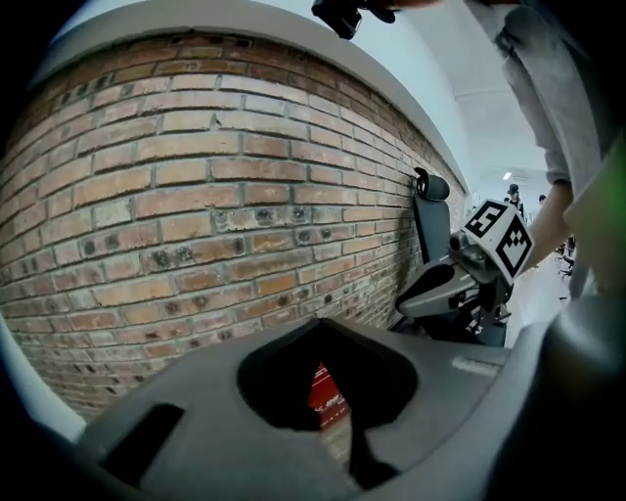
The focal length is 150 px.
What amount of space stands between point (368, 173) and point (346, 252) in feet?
1.016

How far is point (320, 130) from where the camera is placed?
364 millimetres

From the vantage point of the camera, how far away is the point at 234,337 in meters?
0.352

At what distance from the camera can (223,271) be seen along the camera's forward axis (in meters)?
0.311

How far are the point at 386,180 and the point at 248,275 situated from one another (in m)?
0.640

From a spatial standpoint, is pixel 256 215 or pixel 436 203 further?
pixel 436 203

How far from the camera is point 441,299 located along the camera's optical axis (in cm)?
14.0

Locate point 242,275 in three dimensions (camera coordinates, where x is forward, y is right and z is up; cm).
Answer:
(33.6, -17.9, -6.4)

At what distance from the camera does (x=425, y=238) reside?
1.877 ft

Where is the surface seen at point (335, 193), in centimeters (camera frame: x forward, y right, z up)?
(44.0, 6.4, 17.5)

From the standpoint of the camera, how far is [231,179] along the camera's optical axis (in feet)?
0.920

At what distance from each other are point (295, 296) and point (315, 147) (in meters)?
0.442

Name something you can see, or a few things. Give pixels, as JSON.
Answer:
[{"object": "box", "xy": [327, 389]}]

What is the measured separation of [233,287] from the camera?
331 millimetres

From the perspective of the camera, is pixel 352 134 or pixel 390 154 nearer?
pixel 352 134

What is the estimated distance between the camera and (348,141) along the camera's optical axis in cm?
42.4

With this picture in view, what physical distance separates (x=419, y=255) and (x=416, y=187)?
0.497 metres

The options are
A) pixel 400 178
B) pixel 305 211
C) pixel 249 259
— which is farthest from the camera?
pixel 400 178
